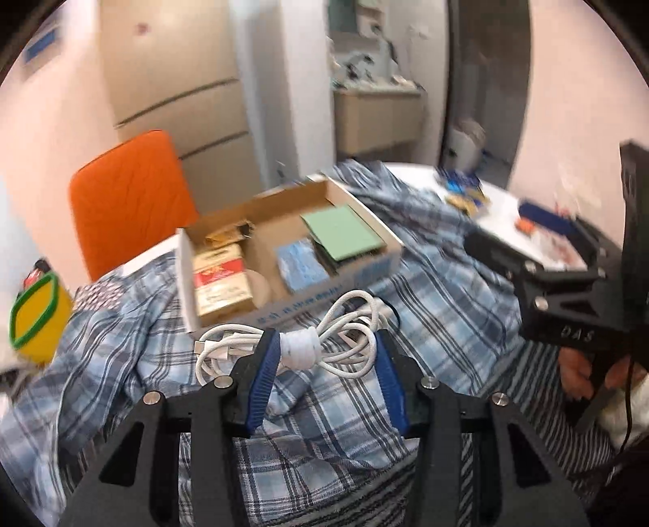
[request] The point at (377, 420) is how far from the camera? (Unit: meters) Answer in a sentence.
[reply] The point at (377, 420) is at a depth of 0.179 metres.
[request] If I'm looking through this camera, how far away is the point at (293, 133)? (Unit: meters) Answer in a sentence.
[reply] The camera's distance to the point at (293, 133) comes out to 1.126 metres.
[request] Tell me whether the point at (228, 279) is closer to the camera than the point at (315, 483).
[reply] no
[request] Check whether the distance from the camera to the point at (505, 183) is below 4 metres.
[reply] yes
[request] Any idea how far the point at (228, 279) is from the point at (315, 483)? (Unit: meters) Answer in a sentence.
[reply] Measured in 3D, the distance from the point at (228, 279) to the point at (315, 483) is 0.205 metres.
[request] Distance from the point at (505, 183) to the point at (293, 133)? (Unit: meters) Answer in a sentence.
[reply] The Euclidean distance from the point at (293, 133) to the point at (505, 183) measures 2.309 metres.
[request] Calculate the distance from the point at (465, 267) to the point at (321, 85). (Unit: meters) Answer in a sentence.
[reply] Taking depth into account, the point at (465, 267) and the point at (321, 85) are 1.189 metres apart.
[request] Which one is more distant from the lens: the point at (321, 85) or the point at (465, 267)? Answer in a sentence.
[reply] Of the point at (321, 85) and the point at (465, 267), the one sitting further away is the point at (321, 85).
